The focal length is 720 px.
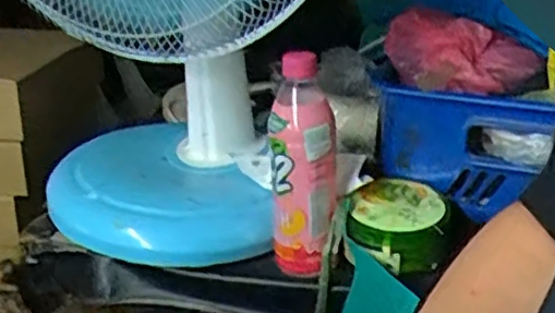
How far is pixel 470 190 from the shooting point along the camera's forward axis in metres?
0.711

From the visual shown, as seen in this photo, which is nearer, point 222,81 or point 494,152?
point 494,152

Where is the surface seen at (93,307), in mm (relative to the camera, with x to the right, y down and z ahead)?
(-187, 152, 724)

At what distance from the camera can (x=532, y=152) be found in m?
0.645

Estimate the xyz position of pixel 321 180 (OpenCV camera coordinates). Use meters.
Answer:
(0.039, 0.022, 0.642)

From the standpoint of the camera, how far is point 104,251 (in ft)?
2.319

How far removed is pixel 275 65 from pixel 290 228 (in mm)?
290

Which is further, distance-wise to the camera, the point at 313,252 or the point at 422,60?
the point at 422,60

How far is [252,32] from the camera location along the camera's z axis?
0.615 metres

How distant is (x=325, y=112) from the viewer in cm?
63.1

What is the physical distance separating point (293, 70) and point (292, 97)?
0.079 feet

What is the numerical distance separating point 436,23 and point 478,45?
0.053 metres

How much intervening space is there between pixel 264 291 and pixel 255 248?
4.4 centimetres

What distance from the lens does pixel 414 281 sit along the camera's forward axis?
667 millimetres

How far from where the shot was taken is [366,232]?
67.2 cm

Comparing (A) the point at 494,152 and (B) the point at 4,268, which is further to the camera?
(B) the point at 4,268

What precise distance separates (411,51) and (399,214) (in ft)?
0.619

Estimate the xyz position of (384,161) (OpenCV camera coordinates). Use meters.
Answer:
(0.114, 0.006, 0.762)

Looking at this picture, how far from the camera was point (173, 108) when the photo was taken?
0.994m

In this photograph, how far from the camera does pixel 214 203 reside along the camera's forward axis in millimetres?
732

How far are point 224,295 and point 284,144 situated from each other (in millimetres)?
168
